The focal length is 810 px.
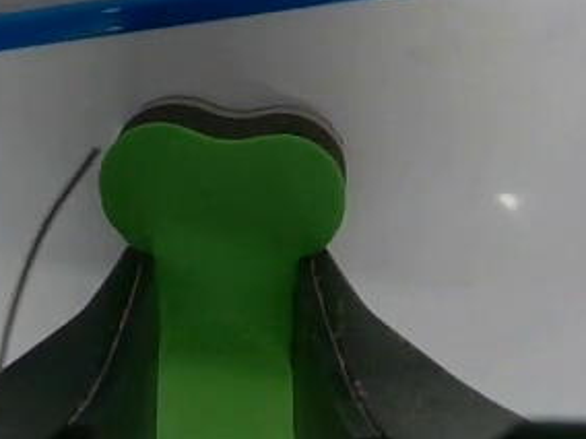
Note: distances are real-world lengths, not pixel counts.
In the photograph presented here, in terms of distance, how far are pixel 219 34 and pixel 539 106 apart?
0.06 meters

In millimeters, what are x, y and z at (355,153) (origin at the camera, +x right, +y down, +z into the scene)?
(11, -12, 149)

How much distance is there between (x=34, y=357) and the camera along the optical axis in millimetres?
92

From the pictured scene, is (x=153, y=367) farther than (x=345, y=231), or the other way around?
(x=345, y=231)

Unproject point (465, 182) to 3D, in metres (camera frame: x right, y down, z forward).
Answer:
(0.032, -0.007, 0.153)

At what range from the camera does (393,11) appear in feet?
0.45

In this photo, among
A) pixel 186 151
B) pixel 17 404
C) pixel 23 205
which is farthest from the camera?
pixel 23 205

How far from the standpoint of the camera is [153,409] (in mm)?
117

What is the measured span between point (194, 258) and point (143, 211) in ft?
0.04

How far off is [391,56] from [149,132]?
0.145ft

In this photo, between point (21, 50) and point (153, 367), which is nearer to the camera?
point (153, 367)

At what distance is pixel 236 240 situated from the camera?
0.14 metres

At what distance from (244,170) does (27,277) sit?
57 mm

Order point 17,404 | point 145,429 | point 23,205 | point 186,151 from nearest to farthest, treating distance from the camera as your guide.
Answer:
point 17,404
point 145,429
point 186,151
point 23,205

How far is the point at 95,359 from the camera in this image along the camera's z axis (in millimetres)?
92

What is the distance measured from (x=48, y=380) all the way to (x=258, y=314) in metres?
0.06

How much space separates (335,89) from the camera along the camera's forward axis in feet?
0.47

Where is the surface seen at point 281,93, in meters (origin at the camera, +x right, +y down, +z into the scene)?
(-0.002, -0.023, 0.143)

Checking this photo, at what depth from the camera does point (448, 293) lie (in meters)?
0.17

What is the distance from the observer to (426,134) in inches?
5.83

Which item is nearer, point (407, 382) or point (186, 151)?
point (407, 382)

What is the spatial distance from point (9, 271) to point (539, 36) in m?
0.11

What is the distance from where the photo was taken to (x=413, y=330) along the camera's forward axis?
0.552 ft
